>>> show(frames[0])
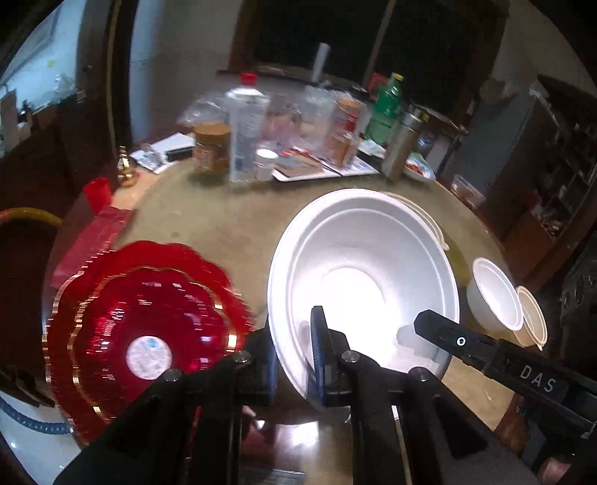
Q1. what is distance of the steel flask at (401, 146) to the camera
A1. 50.4cm

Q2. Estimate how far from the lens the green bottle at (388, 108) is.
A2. 70.4cm

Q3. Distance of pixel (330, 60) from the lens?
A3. 114.0cm

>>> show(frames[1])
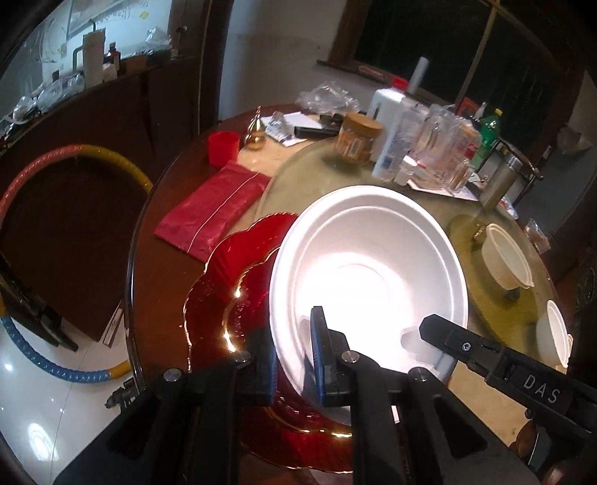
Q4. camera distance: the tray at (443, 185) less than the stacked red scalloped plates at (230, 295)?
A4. no

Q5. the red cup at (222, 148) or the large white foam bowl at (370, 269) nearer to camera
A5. the large white foam bowl

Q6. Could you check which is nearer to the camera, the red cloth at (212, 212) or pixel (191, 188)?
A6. the red cloth at (212, 212)

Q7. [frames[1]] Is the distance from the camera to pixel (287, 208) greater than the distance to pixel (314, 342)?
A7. yes

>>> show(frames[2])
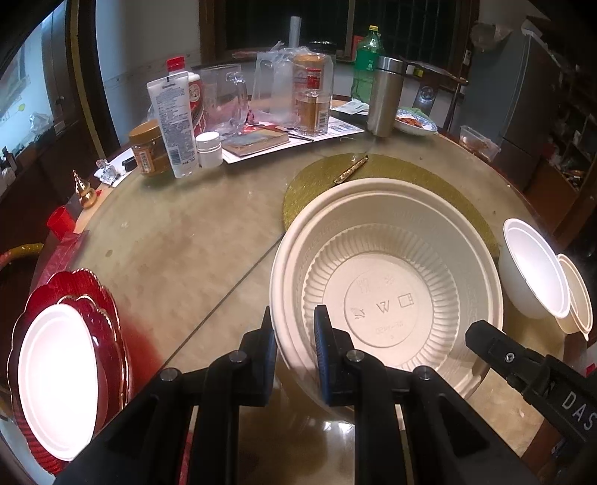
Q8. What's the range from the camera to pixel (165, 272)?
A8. 23.4cm

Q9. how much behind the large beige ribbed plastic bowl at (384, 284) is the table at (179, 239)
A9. 11.0cm

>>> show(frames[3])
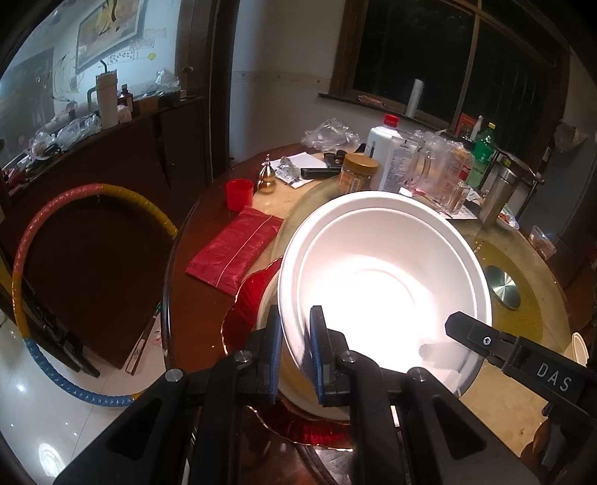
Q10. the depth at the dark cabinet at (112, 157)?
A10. 65.2cm

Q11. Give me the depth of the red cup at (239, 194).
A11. 40.7cm

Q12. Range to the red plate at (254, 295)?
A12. 21.8cm

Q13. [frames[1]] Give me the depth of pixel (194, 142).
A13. 38.7cm

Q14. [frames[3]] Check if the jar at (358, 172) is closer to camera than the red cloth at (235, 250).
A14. no

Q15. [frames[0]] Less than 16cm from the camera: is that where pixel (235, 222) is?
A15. no

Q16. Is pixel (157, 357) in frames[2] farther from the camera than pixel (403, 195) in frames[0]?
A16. no

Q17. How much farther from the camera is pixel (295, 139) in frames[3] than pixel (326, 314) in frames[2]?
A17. 150.6cm

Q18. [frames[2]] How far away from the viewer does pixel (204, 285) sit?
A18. 22.8cm

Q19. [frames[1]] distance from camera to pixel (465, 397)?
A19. 19.0cm

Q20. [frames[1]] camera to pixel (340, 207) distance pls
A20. 12.5cm

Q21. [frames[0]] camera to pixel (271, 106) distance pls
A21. 38.9cm

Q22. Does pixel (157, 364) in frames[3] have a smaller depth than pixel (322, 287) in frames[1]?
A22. no

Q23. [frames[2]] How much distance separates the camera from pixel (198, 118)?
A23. 31.4cm

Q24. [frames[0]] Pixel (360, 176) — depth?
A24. 56.9cm

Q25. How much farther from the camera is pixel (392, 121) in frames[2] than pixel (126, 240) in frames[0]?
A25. 14.0cm

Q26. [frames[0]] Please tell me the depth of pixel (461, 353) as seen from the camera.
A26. 9.7cm

